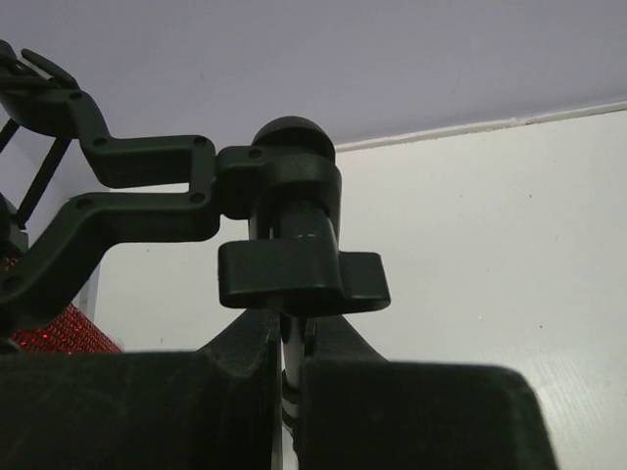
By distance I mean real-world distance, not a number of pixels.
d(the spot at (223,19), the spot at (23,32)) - 17.3 centimetres
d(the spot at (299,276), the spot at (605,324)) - 42.1 centimetres
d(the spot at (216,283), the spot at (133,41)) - 24.8 centimetres
